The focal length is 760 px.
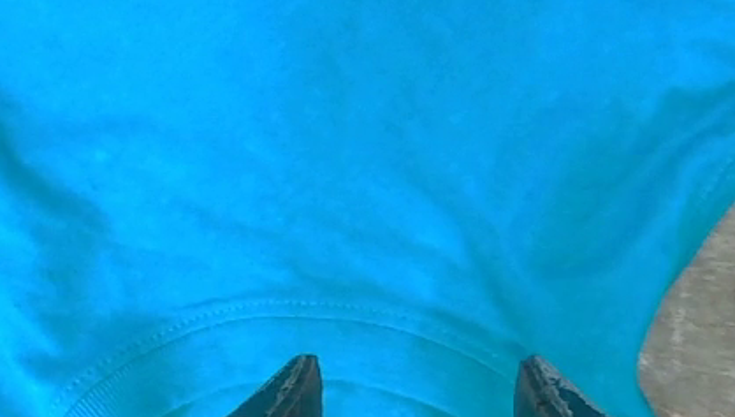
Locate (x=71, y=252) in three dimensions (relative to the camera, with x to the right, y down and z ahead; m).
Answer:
(-0.078, 0.012, 0.208)

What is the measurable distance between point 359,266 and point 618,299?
0.068m

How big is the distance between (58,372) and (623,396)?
15.3cm

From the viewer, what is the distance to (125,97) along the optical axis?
204mm

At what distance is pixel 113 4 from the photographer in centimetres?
20.3

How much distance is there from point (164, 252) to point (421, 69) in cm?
8.4

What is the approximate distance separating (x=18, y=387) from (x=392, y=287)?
0.349ft

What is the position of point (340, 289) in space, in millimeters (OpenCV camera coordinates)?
(-7, 22, 203)

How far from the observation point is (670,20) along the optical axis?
0.191 m

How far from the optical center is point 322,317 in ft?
0.668

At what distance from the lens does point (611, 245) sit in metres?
0.193

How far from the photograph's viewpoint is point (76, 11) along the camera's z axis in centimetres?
20.4

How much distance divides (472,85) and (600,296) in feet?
0.210

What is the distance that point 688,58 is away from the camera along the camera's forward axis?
19.1 cm

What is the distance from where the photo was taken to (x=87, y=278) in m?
0.209

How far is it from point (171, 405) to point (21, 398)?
0.041m

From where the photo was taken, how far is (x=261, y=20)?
0.204 m

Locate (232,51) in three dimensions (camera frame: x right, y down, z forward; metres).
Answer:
(-0.034, -0.040, 0.204)

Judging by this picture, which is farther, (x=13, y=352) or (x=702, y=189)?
(x=13, y=352)
